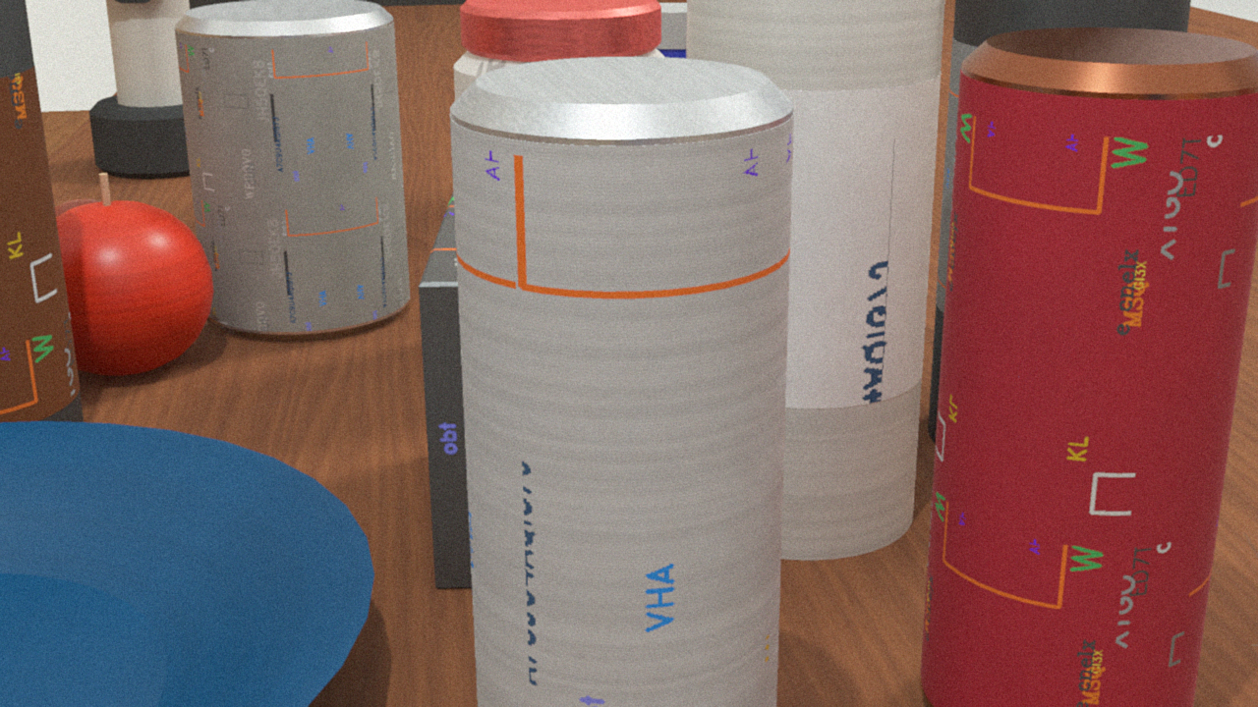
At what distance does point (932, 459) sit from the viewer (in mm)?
427

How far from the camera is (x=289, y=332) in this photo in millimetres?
522

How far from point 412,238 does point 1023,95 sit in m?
0.437

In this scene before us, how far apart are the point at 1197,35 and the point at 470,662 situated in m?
0.193

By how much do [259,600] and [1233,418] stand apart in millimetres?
293

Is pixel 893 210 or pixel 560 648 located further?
pixel 893 210

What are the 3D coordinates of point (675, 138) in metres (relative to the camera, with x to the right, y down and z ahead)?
(0.007, -0.030, 0.210)

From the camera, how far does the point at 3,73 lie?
392mm

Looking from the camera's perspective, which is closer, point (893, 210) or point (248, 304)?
point (893, 210)

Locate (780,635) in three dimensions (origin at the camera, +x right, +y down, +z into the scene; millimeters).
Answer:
(34, 63, 336)

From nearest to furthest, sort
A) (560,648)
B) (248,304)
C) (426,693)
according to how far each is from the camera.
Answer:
1. (560,648)
2. (426,693)
3. (248,304)

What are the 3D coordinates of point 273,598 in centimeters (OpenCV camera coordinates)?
(-7.6, 5.3, 32.4)

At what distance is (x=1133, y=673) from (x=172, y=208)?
0.545m

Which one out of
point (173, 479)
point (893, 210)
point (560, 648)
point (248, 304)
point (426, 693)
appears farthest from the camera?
point (248, 304)

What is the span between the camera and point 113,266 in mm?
466

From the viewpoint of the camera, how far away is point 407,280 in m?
0.553

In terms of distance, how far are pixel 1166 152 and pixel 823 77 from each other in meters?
0.102

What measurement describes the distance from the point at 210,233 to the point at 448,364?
21.5cm

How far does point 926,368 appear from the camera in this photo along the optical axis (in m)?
0.497

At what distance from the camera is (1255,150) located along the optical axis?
25.0cm

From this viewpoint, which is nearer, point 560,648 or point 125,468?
point 560,648

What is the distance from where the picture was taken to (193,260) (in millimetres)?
485

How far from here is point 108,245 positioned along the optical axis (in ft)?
1.534
